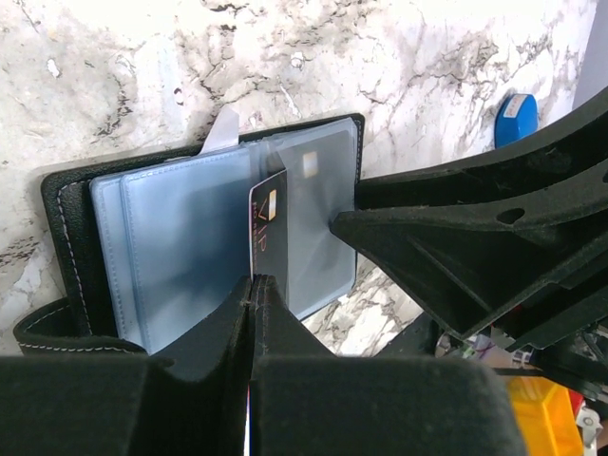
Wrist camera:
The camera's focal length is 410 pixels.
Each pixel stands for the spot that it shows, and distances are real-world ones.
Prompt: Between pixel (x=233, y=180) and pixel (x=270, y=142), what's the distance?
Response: around 25 mm

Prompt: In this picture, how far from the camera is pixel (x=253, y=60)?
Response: around 160 mm

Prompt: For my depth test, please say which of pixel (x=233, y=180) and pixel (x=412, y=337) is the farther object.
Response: pixel (x=412, y=337)

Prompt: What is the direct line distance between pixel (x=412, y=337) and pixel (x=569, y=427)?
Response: around 566 mm

